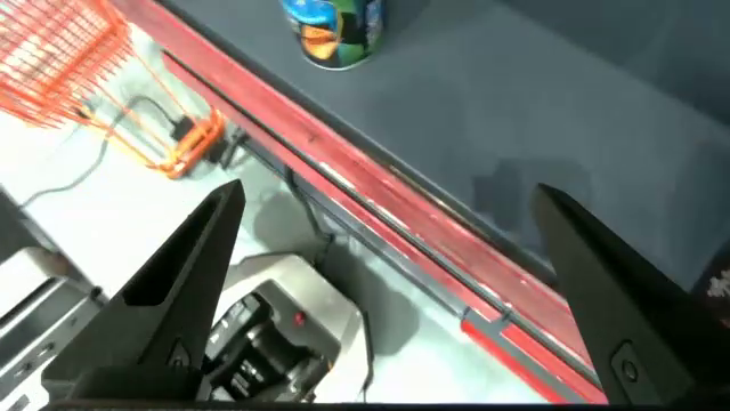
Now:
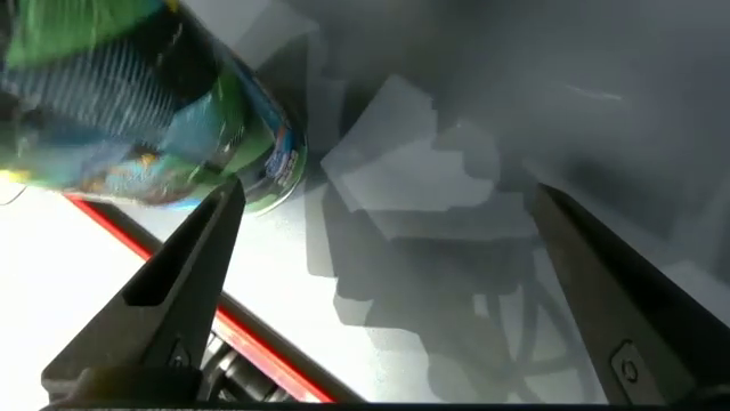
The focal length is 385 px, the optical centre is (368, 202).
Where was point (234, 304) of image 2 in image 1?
[317, 114]
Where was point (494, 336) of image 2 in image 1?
[503, 136]
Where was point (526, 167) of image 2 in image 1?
[530, 26]
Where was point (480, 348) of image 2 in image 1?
[493, 144]
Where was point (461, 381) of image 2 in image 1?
[478, 166]
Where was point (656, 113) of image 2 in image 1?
out of view
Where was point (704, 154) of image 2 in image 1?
[661, 17]
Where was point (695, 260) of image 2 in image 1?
[652, 87]
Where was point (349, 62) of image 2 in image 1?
out of view
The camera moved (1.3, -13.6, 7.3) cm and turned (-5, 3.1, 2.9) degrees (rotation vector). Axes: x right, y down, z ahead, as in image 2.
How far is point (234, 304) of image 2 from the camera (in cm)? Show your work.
Same point in image 1: (317, 114)
Lens distortion: small
Corrected for the turn = (317, 114) rotated by (5, -3.1, -2.9) degrees = (289, 80)
Parallax in y = 80 - 304 = -224 px
Pixels from centre = 80 - 202 = -122 px
Depth = (focal length · move down - pixels from centre · move ahead) / parallax = (385 · (-13.6) - (-122) · 7.3) / (-224) = (-5236 - (-890.6)) / (-224) = -4345.4 / (-224) = 19.4 cm
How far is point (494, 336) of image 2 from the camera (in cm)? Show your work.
Same point in image 1: (503, 136)
Lens distortion: small
Corrected for the turn = (503, 136) rotated by (5, -3.1, -2.9) degrees = (478, 96)
Parallax in y = 96 - 336 = -240 px
Pixels from centre = 96 - 202 = -106 px
Depth = (focal length · move down - pixels from centre · move ahead) / parallax = (385 · (-13.6) - (-106) · 7.3) / (-240) = (-5236 - (-773.8)) / (-240) = -4462.2 / (-240) = 18.6 cm
